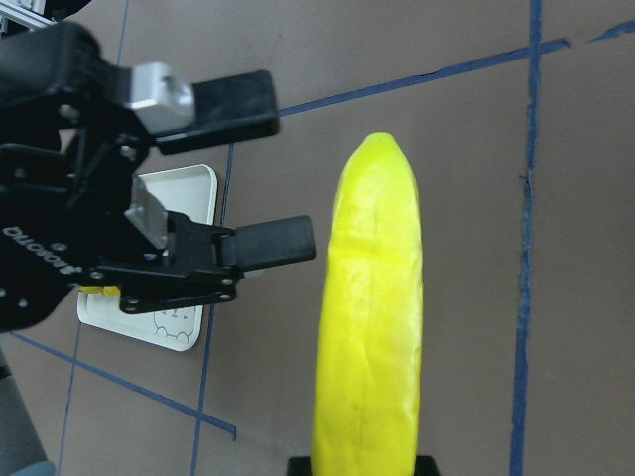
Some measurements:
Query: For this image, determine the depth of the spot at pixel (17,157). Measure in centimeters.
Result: approximately 15cm
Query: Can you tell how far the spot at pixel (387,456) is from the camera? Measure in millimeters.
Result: approximately 121mm
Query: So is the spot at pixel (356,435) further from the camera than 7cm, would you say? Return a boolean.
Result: true
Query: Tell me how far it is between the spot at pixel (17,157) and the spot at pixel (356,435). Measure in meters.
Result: approximately 0.14m
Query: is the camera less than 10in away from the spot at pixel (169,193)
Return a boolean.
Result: false
